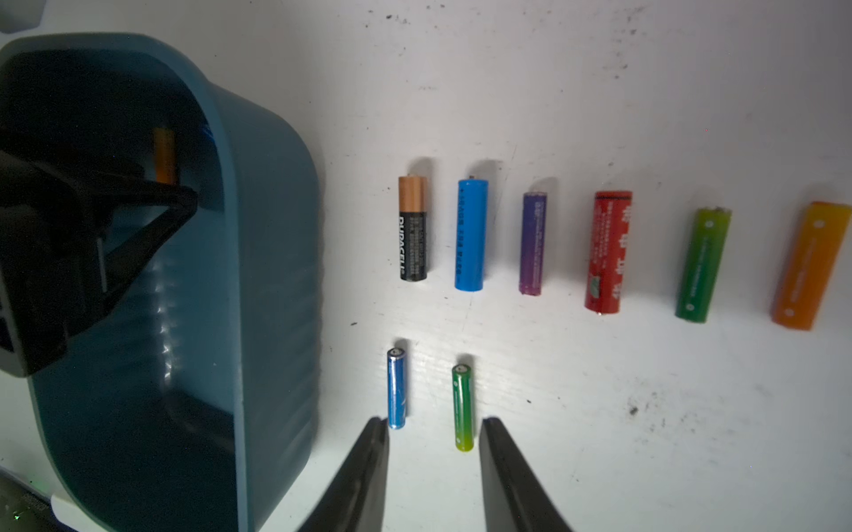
Does the ray from the fingers go within 2 centimetres of the thin green battery seen at x=463, y=406?
(1) No
(2) Yes
Answer: 1
If I want the fingers aimed exactly at the Duracell battery seen at x=412, y=228, how do I shift them without going forward?
(1) left 1 centimetre / down 4 centimetres
(2) left 1 centimetre / up 4 centimetres
Answer: 2
is it lined up with the thin blue battery seen at x=396, y=388 within 2.5 centimetres or not
(1) Yes
(2) No
Answer: 2
Would a 3 centimetres advance of the TCP along its approach vector fall short of the thin green battery seen at x=463, y=406?
(1) Yes
(2) No
Answer: 1
Ignoring left-right and up-down, how far ahead of the fingers along the gripper's pointing direction is the thin blue battery seen at x=396, y=388?
(1) 4 centimetres
(2) 9 centimetres
(3) 6 centimetres
(4) 14 centimetres
Answer: 3
What's the distance from my viewpoint to the Duracell battery seen at x=412, y=228?
(1) 14 centimetres
(2) 9 centimetres
(3) 5 centimetres
(4) 24 centimetres
Answer: 1
